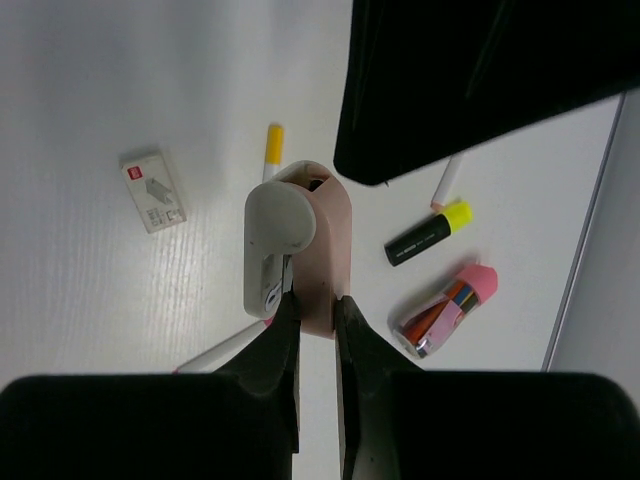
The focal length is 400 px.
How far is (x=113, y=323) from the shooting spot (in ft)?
1.034

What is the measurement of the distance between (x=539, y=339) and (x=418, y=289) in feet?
0.829

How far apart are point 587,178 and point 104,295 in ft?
1.882

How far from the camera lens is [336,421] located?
1.445ft

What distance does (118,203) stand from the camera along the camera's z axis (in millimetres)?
295

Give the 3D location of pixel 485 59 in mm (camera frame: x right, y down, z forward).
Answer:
(29, -34, 71)

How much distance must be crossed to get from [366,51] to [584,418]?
7.2cm

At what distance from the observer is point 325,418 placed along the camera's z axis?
0.433 m

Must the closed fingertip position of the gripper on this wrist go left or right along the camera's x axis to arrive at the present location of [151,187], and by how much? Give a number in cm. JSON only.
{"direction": "left", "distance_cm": 12.7}

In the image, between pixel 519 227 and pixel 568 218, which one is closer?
pixel 519 227

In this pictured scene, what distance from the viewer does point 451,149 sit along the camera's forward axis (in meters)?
0.084

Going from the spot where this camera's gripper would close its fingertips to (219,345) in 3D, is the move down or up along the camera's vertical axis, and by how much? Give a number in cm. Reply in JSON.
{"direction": "down", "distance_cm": 7.0}

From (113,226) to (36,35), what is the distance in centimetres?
13.2

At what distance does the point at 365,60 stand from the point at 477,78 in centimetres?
2.2

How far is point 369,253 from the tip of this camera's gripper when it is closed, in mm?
256

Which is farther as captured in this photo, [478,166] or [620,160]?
[620,160]

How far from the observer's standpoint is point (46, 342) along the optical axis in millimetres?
298

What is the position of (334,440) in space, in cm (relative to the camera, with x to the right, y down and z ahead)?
(0.8, 22.3, 44.7)

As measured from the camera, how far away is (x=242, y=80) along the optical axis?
309mm

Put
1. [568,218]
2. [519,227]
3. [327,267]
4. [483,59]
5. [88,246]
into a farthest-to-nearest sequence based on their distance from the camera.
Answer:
[568,218] > [519,227] > [88,246] > [327,267] > [483,59]

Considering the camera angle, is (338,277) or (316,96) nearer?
(338,277)

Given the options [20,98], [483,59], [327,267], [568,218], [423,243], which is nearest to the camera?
[483,59]

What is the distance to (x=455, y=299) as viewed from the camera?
421mm

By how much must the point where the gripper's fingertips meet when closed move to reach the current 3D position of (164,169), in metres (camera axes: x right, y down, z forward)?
(-0.118, -0.078, 0.143)

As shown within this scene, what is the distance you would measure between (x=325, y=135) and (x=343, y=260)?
23.1 cm

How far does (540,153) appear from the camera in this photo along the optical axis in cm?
46.6

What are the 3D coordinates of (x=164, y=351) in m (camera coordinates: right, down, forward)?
(-0.141, 0.092, 0.338)
